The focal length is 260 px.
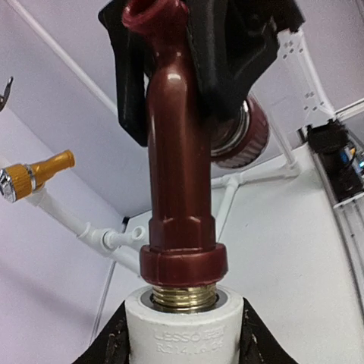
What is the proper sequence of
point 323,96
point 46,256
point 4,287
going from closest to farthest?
1. point 323,96
2. point 4,287
3. point 46,256

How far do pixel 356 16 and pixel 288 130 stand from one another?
1.248 feet

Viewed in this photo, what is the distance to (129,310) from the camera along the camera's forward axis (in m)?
0.074

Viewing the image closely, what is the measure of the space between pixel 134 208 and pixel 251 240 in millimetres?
557

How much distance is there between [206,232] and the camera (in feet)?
0.245

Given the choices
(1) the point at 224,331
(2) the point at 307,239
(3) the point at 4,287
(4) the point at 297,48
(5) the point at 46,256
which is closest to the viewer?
(1) the point at 224,331

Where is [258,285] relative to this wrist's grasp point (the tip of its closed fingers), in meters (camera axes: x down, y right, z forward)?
(0.165, 0.156, 0.397)

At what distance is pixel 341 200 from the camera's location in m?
0.480

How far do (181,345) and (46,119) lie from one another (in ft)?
2.884

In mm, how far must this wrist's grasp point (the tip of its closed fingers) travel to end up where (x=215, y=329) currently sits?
30

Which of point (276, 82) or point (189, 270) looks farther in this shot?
point (276, 82)

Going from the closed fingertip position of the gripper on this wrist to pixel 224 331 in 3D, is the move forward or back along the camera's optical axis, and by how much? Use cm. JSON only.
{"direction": "back", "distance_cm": 2.7}

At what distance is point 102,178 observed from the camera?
0.923 m

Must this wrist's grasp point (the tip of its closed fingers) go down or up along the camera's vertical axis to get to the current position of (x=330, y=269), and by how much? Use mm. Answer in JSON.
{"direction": "down", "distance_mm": 117}

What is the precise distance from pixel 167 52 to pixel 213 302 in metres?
0.081

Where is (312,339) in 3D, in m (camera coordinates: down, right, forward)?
(0.272, 0.223, 0.348)

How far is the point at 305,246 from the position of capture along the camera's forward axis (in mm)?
483

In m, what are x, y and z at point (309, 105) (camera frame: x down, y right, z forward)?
(-0.148, 0.246, 0.440)

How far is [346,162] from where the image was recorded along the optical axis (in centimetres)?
50.2

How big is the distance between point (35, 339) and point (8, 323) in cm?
8.9

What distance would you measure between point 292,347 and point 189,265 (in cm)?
43.9

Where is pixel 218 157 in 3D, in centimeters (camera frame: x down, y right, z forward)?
(-1.0, 1.5, 10.8)

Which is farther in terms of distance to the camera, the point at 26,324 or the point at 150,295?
the point at 26,324

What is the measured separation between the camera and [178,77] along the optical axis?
7.3 centimetres

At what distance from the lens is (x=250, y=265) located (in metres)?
0.538

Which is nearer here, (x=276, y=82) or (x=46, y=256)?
(x=276, y=82)

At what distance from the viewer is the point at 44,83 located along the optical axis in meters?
0.678
